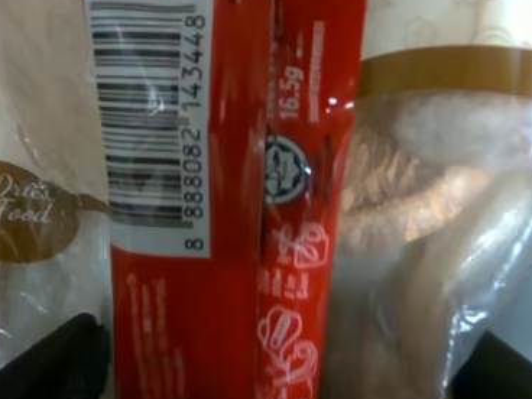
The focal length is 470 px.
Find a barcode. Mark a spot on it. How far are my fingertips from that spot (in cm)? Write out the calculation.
Where the fingertips would meet: at (260, 339), depth ≈ 9.5 cm
Barcode: at (149, 20), depth ≈ 6.0 cm
Forward = object depth − fingertip depth = 6.0 − 9.5 = -3.5 cm
Right of the fingertips ≈ -1.4 cm
Down from the fingertips ≈ -5.3 cm
Total distance = √(forward² + right² + down²) = √((-3.5)² + (-1.4)² + (-5.3)²) = 6.5 cm
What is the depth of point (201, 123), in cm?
6.1
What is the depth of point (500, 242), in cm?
7.5
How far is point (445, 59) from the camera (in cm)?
7.0
